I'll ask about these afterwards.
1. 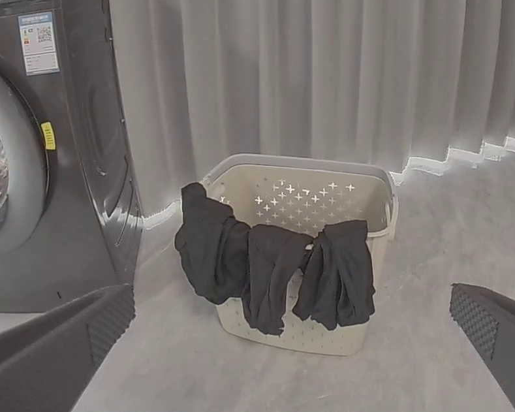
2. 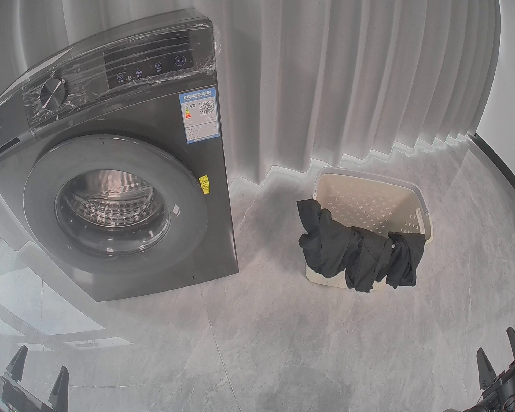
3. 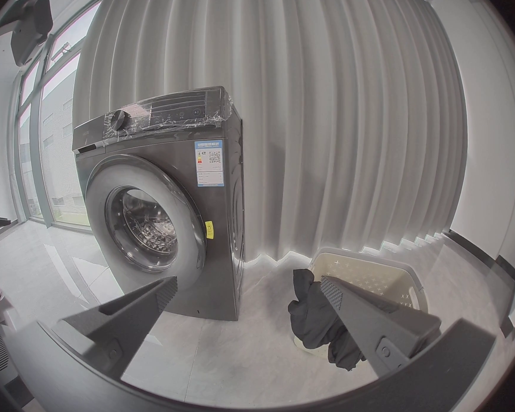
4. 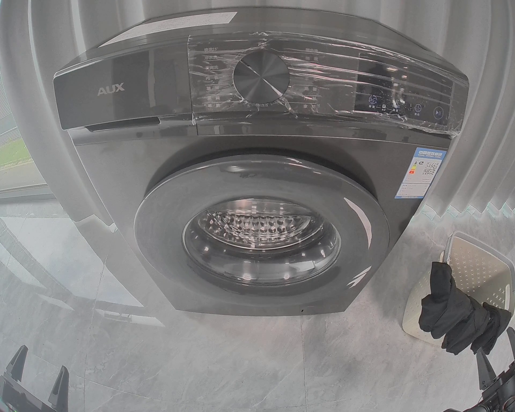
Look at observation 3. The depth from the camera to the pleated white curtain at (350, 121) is 27.6 inches.
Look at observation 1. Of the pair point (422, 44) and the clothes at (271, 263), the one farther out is point (422, 44).
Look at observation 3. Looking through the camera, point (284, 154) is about 28.6 inches away.
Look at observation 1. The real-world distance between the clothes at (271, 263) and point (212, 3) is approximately 32.4 inches.
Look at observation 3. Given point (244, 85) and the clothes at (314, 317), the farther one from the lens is point (244, 85).
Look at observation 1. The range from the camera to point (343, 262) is 19.6 inches.
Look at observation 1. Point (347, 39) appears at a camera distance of 40.9 inches.
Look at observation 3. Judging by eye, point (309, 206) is 34.8 inches from the camera.
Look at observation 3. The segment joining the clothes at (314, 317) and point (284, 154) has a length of 26.0 inches.
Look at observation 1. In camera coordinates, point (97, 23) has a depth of 28.8 inches.
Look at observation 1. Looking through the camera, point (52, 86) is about 21.8 inches away.
